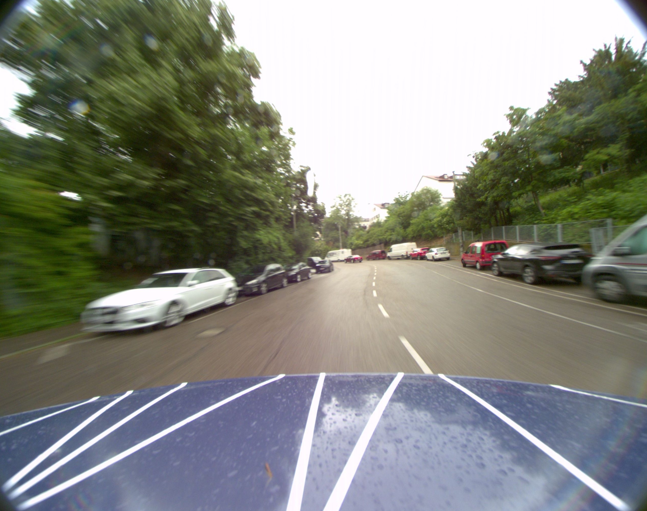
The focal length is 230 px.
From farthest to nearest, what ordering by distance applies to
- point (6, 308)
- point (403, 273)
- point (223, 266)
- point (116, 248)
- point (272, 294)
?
point (223, 266) → point (403, 273) → point (116, 248) → point (272, 294) → point (6, 308)

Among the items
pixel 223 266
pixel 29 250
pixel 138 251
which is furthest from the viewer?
pixel 223 266

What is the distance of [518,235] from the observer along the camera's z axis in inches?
668

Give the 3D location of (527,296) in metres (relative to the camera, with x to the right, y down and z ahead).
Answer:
(6.84, 1.37, 7.75)

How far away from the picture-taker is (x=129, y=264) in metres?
12.9

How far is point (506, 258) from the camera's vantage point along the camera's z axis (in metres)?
10.9

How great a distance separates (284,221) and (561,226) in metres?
23.4

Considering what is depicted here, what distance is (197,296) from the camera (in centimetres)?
659

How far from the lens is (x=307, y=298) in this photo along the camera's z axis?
31.3 ft

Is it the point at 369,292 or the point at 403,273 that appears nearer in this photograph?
the point at 369,292

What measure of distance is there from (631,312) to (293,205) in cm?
2585

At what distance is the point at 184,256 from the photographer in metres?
11.7

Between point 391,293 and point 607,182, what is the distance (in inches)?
766

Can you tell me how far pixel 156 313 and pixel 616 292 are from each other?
11283mm

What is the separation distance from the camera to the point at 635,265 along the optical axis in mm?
5458

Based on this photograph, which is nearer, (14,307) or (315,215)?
(14,307)

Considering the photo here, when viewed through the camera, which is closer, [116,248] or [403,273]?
[116,248]

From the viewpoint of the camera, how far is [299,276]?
54.6 ft

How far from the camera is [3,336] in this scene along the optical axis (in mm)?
5423

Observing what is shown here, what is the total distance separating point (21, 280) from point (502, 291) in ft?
49.7

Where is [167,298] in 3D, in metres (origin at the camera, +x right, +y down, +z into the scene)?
(-3.88, 1.06, 5.74)

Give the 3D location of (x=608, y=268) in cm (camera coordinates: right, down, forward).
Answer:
(750, 33, 609)

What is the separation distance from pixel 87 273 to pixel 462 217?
2805 centimetres
